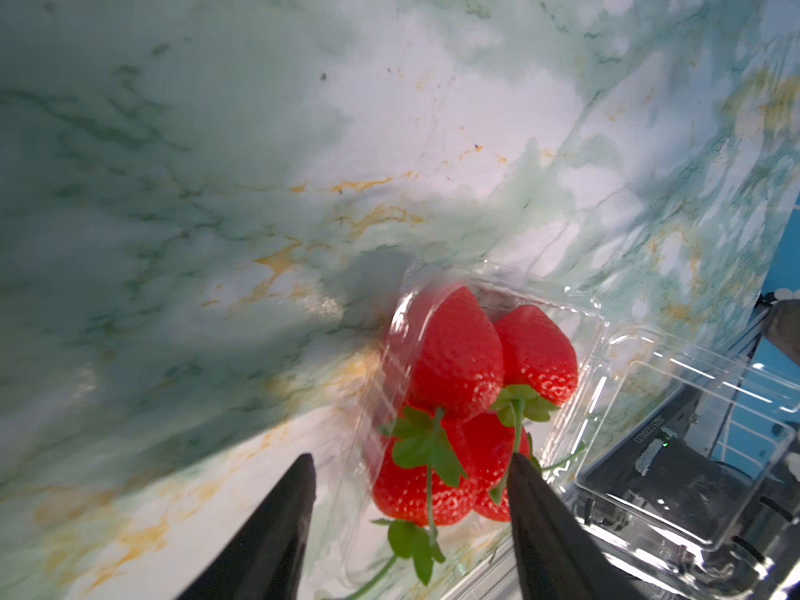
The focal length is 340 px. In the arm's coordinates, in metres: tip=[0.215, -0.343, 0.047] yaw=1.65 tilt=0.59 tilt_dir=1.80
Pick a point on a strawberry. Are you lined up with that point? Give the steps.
Strawberry: pixel (457, 371)
Spot straight below the gripper: (354, 401)
Error right in the picture ≈ 0.025 m
Error up in the picture ≈ 0.017 m
Picture right, in the arm's axes = (cos(yaw), sin(yaw)) = (cos(1.65), sin(1.65)) = (-0.079, 0.997)
Picture up, in the arm's axes = (-sin(yaw), cos(yaw)) = (-0.997, -0.079)
Move = error right * picture right + error up * picture up = 0.025 * (-0.079, 0.997) + 0.017 * (-0.997, -0.079) = (-0.019, 0.024) m
Target = tip + move = (0.215, -0.343) + (-0.019, 0.024) = (0.196, -0.319) m
Length of the move = sqrt((-0.019)^2 + 0.024^2) = 0.031 m
Lined up (within 0.02 m)? 0.031 >= 0.02, so no
